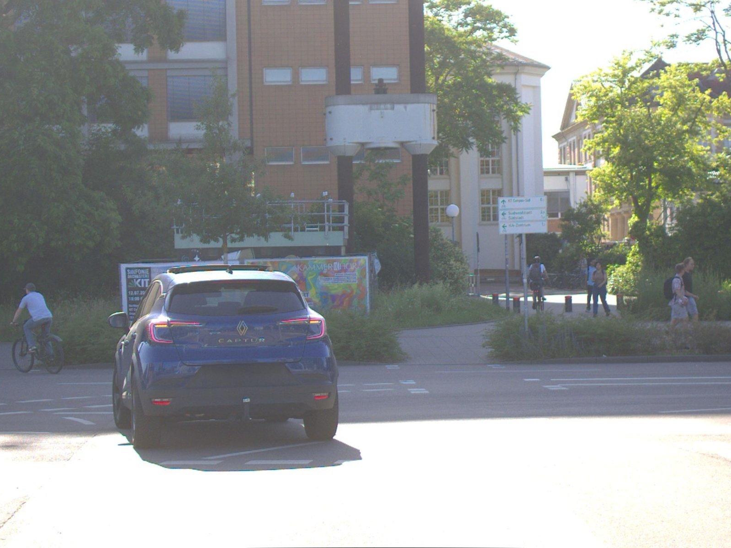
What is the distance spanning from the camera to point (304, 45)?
71303 millimetres

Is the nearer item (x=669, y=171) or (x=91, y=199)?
(x=91, y=199)

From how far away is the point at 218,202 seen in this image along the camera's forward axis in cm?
3334

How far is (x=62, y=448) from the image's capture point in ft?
46.5

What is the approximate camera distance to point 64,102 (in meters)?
45.4

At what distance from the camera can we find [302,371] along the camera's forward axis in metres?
13.0

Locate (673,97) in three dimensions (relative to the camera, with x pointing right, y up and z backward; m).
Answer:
(14.00, 7.99, -71.11)

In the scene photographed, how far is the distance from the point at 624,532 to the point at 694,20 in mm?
57692

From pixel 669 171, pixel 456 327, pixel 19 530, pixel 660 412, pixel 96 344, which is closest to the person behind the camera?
pixel 19 530

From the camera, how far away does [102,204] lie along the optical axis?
1794 inches

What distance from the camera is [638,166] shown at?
69656mm

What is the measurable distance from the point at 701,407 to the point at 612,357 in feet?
45.2

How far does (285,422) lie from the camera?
45.6ft

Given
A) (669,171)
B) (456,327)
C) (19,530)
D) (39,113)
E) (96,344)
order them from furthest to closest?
(669,171)
(39,113)
(456,327)
(96,344)
(19,530)

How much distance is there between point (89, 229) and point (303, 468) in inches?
1348

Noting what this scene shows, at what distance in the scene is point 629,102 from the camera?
7094 cm

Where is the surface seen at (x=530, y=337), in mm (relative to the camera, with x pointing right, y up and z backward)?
(3371, -1281, -31979)

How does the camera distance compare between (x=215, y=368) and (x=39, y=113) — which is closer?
(x=215, y=368)

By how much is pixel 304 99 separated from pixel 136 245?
21.7 metres

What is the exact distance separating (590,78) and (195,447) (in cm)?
5848

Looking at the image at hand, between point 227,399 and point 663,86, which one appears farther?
point 663,86

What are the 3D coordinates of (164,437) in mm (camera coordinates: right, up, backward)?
(-1689, -1364, -13143)

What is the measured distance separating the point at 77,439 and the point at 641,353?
18.6 m
